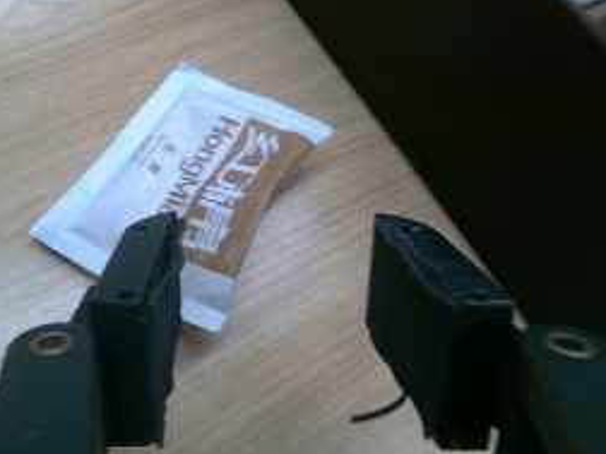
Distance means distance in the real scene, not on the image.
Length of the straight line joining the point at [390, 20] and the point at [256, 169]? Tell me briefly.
Roughly 2.3 in in a straight line.
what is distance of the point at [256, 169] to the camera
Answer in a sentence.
I'd say 5.1 in.
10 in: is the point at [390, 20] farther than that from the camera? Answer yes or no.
no
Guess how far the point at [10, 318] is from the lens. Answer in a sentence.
The point at [10, 318] sits about 4.3 in away.
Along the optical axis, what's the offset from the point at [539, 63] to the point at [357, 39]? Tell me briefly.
1.5 in, approximately.
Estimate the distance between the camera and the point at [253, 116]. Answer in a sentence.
The camera is 5.5 in from the point at [253, 116].
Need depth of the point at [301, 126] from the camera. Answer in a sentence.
The depth is 5.5 in.
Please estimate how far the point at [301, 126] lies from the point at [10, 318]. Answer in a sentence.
It's about 3.4 in.
